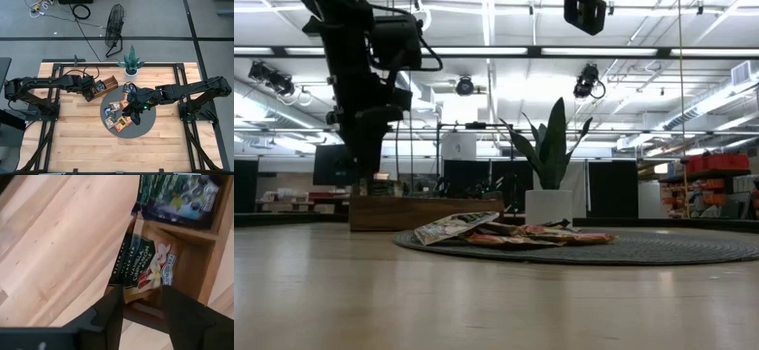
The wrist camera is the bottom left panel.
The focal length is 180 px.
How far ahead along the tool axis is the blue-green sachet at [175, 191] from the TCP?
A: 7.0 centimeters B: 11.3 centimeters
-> A
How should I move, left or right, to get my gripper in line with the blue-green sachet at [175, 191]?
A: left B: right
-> B
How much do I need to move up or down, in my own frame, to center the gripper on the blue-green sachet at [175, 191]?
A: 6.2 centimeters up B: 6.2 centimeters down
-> A
